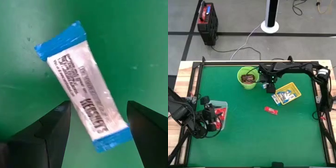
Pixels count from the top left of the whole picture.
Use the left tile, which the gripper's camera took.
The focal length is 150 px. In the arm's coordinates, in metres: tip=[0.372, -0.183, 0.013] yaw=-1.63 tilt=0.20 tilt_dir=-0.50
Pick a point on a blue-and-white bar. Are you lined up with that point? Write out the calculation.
Blue-and-white bar: at (85, 88)
Spot straight below the gripper: (102, 108)
Offset right in the image ≈ -0.012 m
Offset up in the image ≈ 0.015 m
Image right, in the arm's axes = (cos(yaw), sin(yaw)) = (cos(-1.63), sin(-1.63)) = (-0.059, -0.998)
Image up, in the arm's axes = (-sin(yaw), cos(yaw)) = (0.998, -0.059)
Move = offset right · image right + offset up · image up = -0.012 · (-0.059, -0.998) + 0.015 · (0.998, -0.059) = (0.016, 0.011) m
Goal = tip + move = (0.372, -0.183) + (0.016, 0.011) = (0.388, -0.172) m
Distance to move = √(0.016² + 0.011²) = 0.019 m
Lined up (within 0.02 m)? 0.019 < 0.02, so yes
